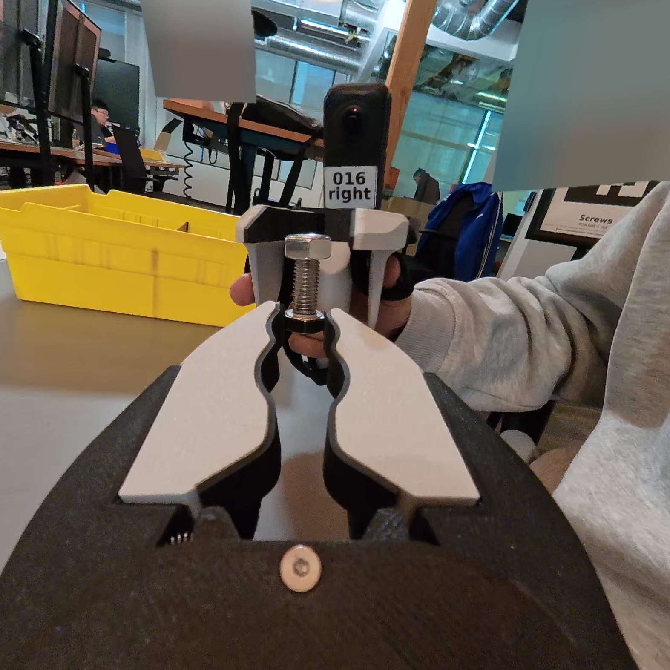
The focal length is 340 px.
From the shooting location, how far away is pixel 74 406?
22.4 centimetres

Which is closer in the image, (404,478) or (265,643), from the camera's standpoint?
(265,643)

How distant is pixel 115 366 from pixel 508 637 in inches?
12.22

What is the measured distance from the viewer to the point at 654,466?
226 millimetres

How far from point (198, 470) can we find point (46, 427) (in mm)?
209

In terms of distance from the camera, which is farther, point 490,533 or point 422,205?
point 422,205

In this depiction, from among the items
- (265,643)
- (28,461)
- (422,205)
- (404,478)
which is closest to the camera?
(265,643)

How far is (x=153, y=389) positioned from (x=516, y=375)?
34.7cm

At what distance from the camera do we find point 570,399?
0.368 metres

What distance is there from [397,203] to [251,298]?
13.457ft

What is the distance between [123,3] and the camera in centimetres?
471.9

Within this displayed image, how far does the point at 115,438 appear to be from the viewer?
71mm

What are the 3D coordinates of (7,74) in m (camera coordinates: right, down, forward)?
(-0.779, -0.619, 0.751)

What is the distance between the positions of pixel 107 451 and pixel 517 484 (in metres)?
0.082

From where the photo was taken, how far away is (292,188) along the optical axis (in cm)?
156.5

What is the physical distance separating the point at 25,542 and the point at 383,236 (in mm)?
134

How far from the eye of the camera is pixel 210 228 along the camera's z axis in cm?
50.9

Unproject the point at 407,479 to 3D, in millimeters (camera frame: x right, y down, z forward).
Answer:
(14, 28, 68)

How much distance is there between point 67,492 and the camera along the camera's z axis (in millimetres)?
60

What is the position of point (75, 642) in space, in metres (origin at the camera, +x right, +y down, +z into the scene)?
(-0.033, 0.039, 0.041)

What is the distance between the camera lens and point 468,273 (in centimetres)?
211.3

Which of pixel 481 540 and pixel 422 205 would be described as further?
pixel 422 205

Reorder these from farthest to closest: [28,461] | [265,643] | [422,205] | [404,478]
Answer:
1. [422,205]
2. [28,461]
3. [404,478]
4. [265,643]
